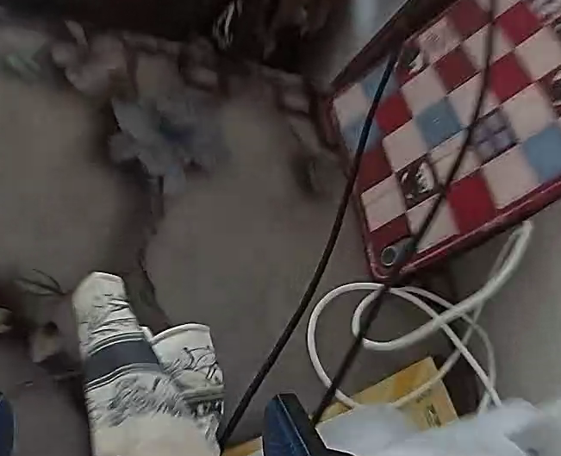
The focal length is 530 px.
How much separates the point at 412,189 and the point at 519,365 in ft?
0.46

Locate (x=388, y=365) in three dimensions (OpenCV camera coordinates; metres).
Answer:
(0.074, 0.087, 0.340)

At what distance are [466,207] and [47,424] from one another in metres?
0.26

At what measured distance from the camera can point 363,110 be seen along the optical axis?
0.40 m

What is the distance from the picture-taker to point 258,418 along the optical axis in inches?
10.82

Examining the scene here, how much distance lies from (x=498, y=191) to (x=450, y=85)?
0.09 meters

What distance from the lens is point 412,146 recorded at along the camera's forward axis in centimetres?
35.2

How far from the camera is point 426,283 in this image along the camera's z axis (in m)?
0.39

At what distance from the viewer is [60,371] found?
9.25 inches

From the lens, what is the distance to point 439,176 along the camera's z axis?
0.33 m

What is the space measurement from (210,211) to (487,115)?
18.7 cm

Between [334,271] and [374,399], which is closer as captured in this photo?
[374,399]

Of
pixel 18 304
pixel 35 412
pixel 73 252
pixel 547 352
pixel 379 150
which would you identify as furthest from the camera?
pixel 379 150

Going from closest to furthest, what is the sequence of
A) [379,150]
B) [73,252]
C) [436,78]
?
[73,252] < [436,78] < [379,150]

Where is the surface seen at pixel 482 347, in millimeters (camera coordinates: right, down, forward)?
(151, 82, 363)

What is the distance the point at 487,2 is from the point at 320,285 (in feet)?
0.76

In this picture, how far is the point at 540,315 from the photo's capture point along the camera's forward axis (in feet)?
1.06

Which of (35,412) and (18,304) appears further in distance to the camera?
(18,304)

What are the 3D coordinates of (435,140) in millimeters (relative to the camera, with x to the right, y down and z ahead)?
(104, -56, 337)

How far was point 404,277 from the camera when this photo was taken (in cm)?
34.9

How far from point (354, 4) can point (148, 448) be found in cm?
47.9

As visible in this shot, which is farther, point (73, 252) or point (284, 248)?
point (284, 248)

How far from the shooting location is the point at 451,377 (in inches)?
13.89
